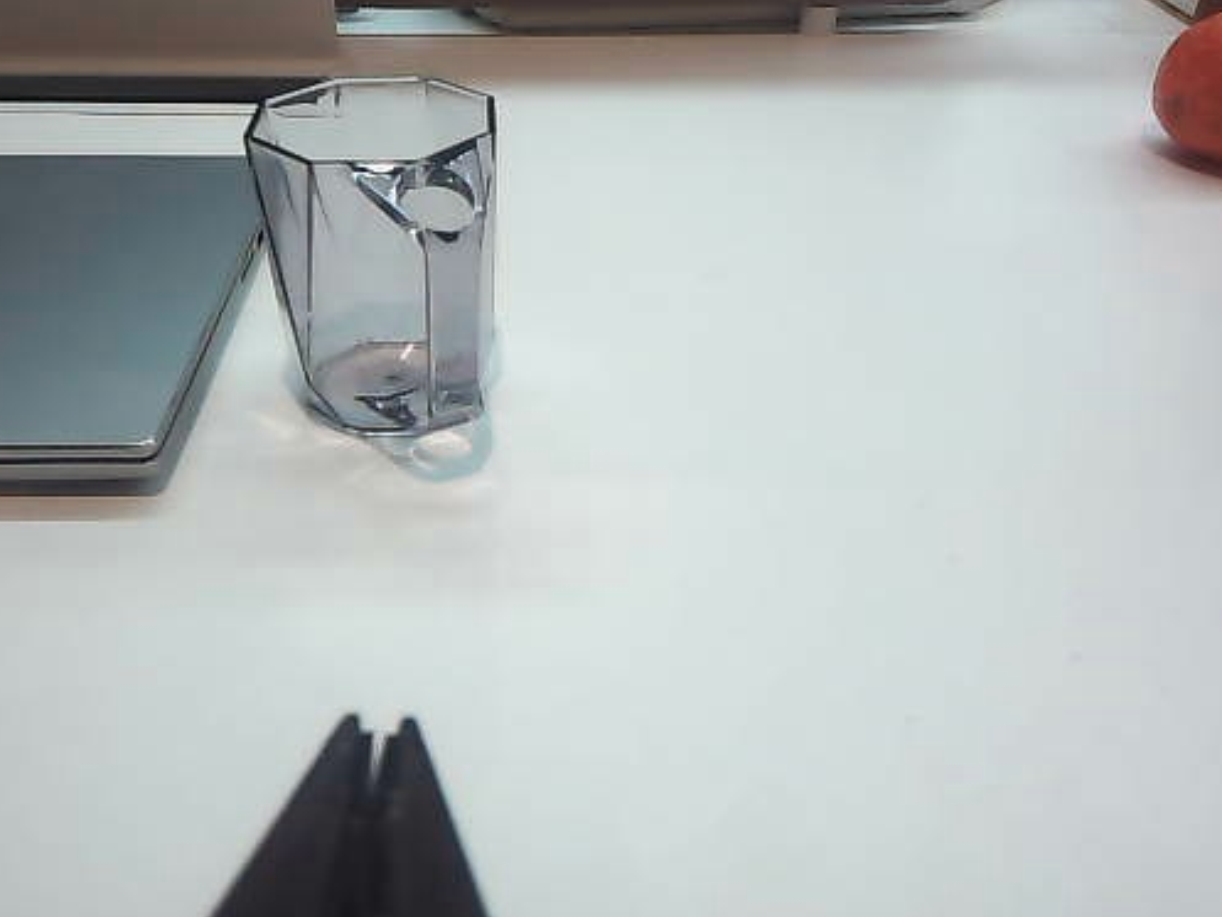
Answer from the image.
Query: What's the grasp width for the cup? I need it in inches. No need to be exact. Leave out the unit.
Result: 3
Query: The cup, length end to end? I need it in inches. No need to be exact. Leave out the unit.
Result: 5
